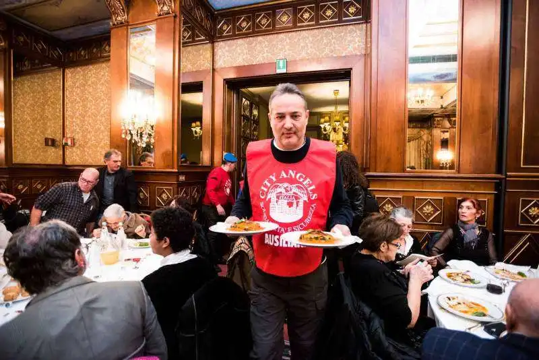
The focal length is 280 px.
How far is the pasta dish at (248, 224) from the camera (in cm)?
139.5
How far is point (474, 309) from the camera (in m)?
1.503
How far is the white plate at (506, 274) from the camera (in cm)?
209.6
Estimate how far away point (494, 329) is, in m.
1.324
